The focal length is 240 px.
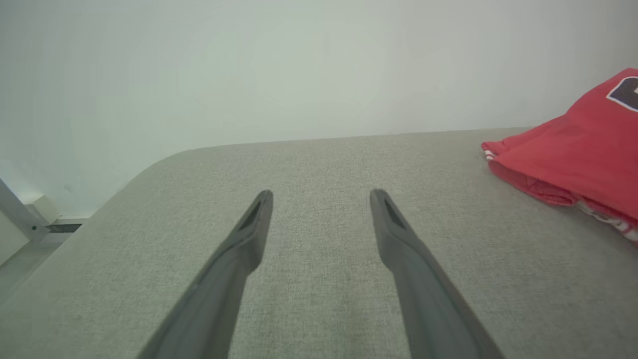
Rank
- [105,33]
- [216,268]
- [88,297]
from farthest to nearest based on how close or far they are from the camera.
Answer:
1. [105,33]
2. [88,297]
3. [216,268]

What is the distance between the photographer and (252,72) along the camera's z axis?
0.524 m

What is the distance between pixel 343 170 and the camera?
0.313 metres

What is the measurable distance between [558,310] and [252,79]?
58.9 centimetres

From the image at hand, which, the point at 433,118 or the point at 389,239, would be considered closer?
the point at 389,239

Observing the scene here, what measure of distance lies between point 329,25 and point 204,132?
37.7 centimetres

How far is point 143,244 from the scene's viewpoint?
0.241 metres

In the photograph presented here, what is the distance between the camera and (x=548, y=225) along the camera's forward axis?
214 millimetres

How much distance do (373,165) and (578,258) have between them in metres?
0.212

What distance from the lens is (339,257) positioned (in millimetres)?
203

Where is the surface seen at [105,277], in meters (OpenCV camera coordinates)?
(-0.195, 0.080, 0.213)

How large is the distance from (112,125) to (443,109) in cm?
81.1

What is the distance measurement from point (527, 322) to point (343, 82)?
51.4 centimetres

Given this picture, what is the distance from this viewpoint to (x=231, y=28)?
0.481 metres

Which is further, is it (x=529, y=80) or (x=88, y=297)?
(x=529, y=80)

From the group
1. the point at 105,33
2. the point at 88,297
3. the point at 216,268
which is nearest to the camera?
the point at 216,268

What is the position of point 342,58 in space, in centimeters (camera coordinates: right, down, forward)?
(4.9, -28.2, 51.3)

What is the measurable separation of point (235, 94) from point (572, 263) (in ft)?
1.982

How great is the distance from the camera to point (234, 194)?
0.289 m

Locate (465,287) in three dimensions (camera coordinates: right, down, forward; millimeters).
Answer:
(107, 71, 174)

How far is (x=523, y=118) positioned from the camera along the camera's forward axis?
0.581 meters

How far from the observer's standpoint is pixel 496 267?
18.5 centimetres

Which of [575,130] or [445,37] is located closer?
[575,130]
